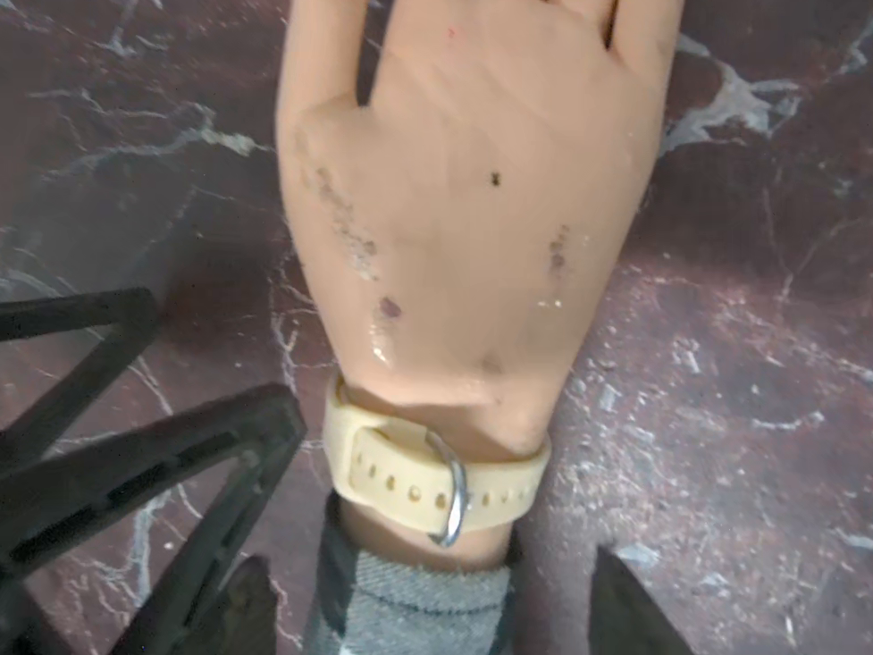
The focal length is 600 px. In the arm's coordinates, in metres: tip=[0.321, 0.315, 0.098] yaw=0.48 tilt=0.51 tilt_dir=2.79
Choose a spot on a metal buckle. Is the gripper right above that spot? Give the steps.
Metal buckle: pixel (462, 491)
Where the gripper would land: (503, 460)
Error right in the picture ≈ -0.007 m
Error up in the picture ≈ -0.005 m
Picture right, in the arm's axes = (cos(yaw), sin(yaw)) = (cos(0.48), sin(0.48)) = (0.887, 0.462)
Picture up, in the arm's axes = (-sin(yaw), cos(yaw)) = (-0.462, 0.887)
Move = error right · picture right + error up · picture up = -0.007 · (0.887, 0.462) + (-0.005) · (-0.462, 0.887) = (-0.004, -0.008) m
Target = tip + move = (0.321, 0.315) + (-0.004, -0.008) = (0.317, 0.307) m
Length of the move = √((-0.004)² + (-0.008)²) = 0.009 m
Lined up (within 0.02 m)? 0.009 < 0.02, so yes
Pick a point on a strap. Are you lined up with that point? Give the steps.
Strap: pixel (390, 473)
Where the gripper would land: (503, 460)
Error right in the picture ≈ -0.024 m
Error up in the picture ≈ -0.002 m
Picture right, in the arm's axes = (cos(yaw), sin(yaw)) = (cos(0.48), sin(0.48)) = (0.887, 0.462)
Picture up, in the arm's axes = (-sin(yaw), cos(yaw)) = (-0.462, 0.887)
Move = error right · picture right + error up · picture up = -0.024 · (0.887, 0.462) + (-0.002) · (-0.462, 0.887) = (-0.020, -0.013) m
Target = tip + move = (0.321, 0.315) + (-0.020, -0.013) = (0.301, 0.302) m
Length of the move = √((-0.020)² + (-0.013)²) = 0.024 m
Lined up (within 0.02 m)? 0.024 ≥ 0.02, so no
